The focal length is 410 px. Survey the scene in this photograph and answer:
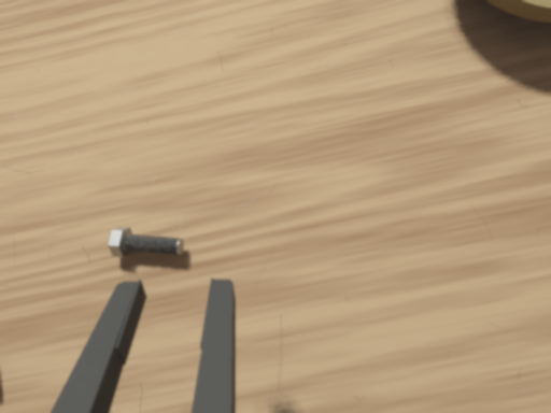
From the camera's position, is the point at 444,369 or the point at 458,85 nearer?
the point at 444,369

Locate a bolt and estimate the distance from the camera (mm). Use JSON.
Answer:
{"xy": [142, 243], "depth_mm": 137}

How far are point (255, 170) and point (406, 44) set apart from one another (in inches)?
3.12

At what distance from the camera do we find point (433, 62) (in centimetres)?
15.7

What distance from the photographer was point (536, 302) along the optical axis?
0.123 metres

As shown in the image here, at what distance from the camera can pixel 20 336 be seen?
138 mm

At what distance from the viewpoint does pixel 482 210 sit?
13.5 centimetres

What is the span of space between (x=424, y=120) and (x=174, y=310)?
0.111m

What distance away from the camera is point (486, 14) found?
16.2 cm

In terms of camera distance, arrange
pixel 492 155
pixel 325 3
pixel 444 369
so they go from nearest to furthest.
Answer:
1. pixel 444 369
2. pixel 492 155
3. pixel 325 3

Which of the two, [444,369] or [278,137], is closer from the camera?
[444,369]

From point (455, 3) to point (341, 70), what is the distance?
0.056m

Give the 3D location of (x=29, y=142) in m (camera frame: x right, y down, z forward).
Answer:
(-0.101, -0.026, 0.166)

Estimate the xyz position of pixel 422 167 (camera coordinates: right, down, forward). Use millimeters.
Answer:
(52, -14, 143)

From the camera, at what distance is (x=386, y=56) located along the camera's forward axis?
0.161 meters

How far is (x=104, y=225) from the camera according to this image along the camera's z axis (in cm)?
14.9

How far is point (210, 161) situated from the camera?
153 mm

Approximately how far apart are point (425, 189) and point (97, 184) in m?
0.121
